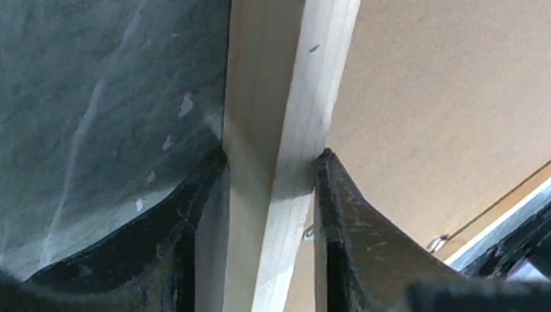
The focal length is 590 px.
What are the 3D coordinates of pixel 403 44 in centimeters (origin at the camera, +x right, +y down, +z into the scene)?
(3.6, -3.2, 16.3)

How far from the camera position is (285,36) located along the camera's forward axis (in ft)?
0.355

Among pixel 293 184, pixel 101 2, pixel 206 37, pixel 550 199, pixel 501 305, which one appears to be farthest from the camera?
pixel 550 199

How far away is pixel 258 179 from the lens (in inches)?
5.58

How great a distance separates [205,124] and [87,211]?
0.032 m

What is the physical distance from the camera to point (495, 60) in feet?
0.716

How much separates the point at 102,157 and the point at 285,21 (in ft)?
0.160

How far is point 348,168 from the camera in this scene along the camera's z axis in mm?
196

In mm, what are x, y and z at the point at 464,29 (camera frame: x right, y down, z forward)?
(60, -40, 182)

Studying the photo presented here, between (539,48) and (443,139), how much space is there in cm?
5.7

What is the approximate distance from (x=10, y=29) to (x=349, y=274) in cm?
6.2

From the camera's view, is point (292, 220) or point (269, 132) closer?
point (269, 132)

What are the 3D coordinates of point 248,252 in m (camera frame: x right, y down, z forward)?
(-0.007, 0.026, 0.165)

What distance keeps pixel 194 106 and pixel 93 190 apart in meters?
0.028

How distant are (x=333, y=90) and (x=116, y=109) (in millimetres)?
45

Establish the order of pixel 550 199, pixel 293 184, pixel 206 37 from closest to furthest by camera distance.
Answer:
pixel 206 37 → pixel 293 184 → pixel 550 199

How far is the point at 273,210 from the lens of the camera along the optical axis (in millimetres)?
147

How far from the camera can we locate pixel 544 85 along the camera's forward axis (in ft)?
0.922

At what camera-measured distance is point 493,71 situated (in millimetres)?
224

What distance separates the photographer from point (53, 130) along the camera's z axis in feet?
0.363

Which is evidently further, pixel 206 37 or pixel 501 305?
pixel 206 37

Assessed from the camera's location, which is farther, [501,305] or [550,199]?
[550,199]

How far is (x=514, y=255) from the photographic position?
0.611 m
